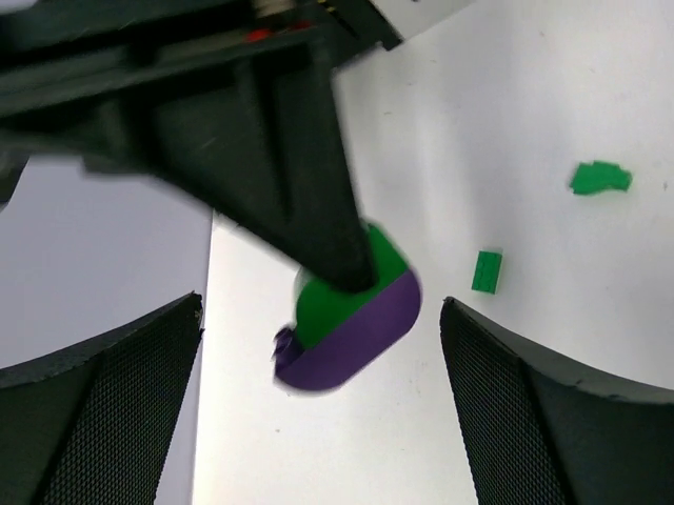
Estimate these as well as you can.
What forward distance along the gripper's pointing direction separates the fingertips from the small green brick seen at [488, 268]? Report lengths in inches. 5 in
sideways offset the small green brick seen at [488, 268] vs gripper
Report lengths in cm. right by 12 cm
